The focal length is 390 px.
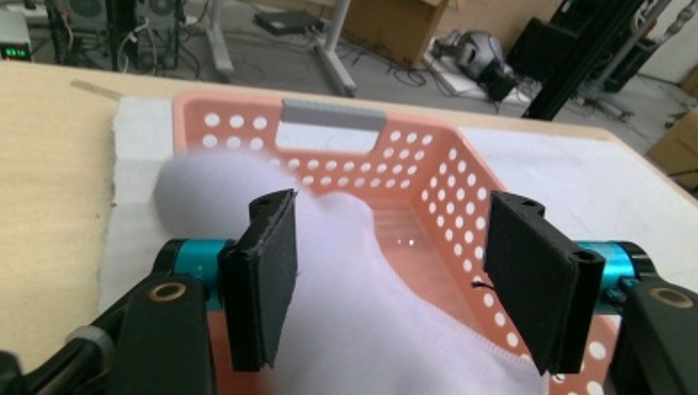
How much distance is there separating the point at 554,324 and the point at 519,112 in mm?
2686

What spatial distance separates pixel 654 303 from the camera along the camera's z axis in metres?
0.060

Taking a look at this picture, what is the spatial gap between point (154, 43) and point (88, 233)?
4.693ft

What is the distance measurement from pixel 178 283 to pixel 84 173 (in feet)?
0.898

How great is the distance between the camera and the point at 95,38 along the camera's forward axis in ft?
4.111

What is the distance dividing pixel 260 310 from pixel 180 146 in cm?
15.3

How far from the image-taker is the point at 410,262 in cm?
30.4

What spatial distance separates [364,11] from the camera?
2.325 meters

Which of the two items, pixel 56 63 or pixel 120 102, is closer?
pixel 120 102

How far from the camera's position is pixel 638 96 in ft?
13.005

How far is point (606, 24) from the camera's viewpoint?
1288 millimetres

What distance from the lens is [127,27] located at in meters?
1.375

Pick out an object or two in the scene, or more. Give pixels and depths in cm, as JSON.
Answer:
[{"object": "cloth", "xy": [369, 342], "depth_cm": 12.8}, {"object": "basket", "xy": [422, 155], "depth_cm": 32.4}]

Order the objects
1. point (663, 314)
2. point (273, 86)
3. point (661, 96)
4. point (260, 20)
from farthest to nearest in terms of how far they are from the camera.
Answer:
point (661, 96), point (260, 20), point (273, 86), point (663, 314)

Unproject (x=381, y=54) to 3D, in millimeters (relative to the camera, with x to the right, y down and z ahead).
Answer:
(208, -900, 2433)

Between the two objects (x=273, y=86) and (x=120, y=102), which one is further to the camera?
(x=273, y=86)

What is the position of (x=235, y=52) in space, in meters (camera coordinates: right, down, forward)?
(-0.535, -0.686, 1.840)

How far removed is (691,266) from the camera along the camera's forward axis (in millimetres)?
459
